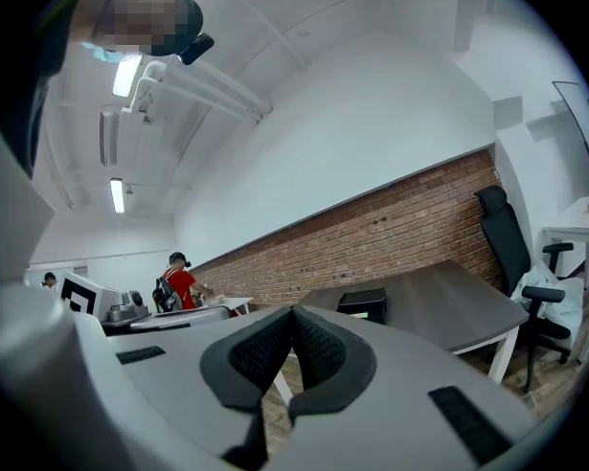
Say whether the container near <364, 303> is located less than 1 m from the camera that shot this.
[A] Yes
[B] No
[A] Yes
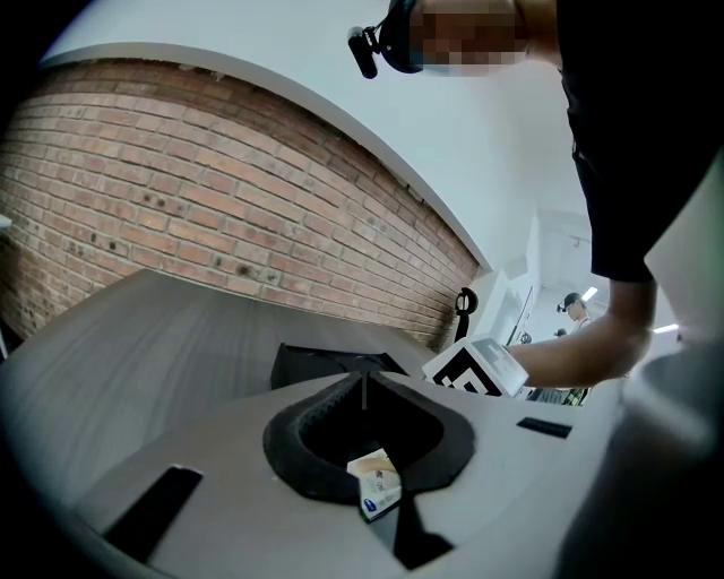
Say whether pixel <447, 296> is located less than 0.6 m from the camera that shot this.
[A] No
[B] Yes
[A] No
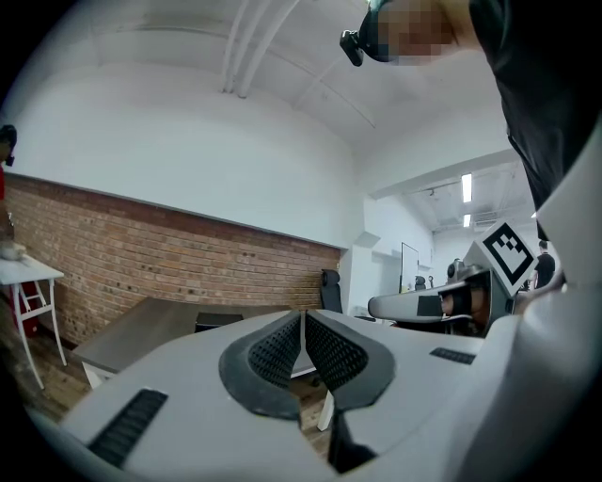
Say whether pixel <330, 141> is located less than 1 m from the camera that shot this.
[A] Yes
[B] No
[B] No
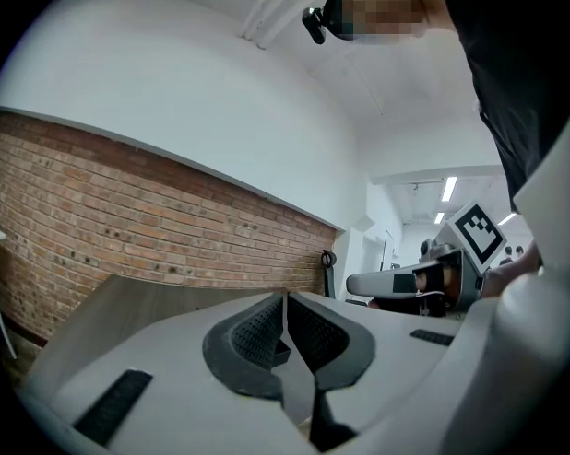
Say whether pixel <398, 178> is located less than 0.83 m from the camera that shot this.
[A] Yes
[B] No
[B] No
